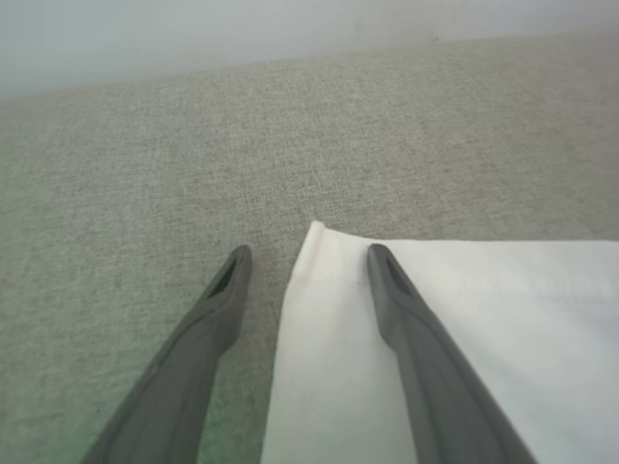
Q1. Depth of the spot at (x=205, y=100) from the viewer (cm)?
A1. Approximately 14.9 cm.

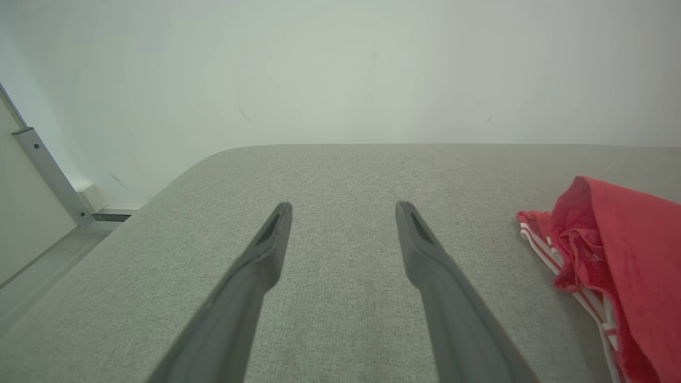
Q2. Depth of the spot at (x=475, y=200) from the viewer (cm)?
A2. Approximately 29.3 cm.

